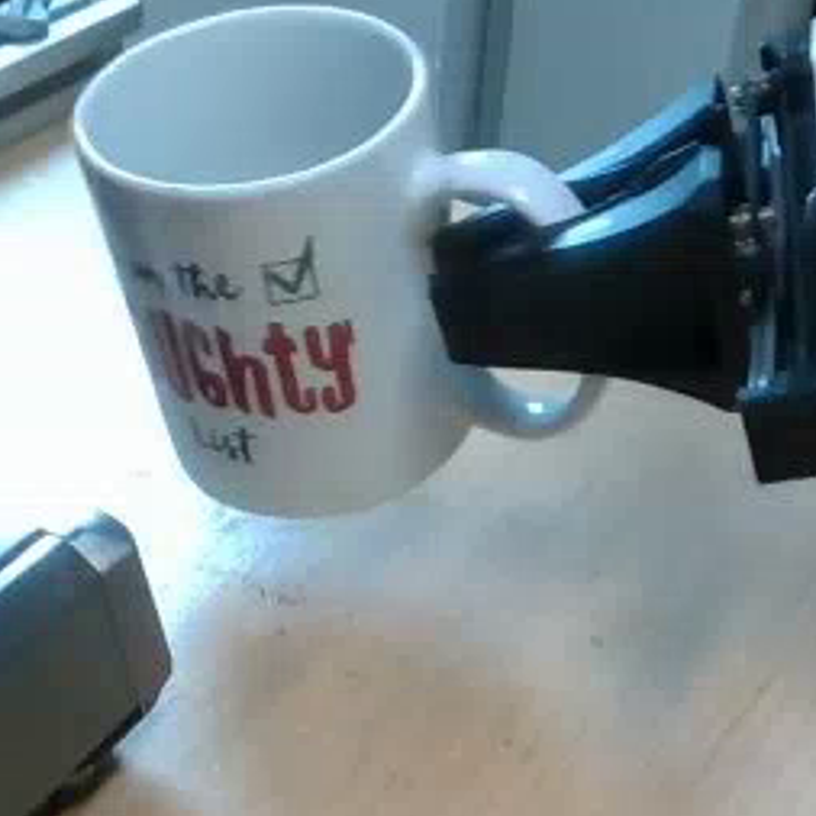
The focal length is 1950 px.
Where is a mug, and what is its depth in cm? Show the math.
Position in the image: (256, 311)
Opposite edges: (272, 7), (425, 477)
Apparent span = √((425 - 272)² + (477 - 7)²) = 494 px
Physical span ≈ 11.6 cm
Depth = focal length · physical span / apparent span = 1950 · 11.6 / 494 = 45.8 cm
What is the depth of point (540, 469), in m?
0.569
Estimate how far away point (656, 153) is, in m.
0.433
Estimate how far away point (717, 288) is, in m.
0.401
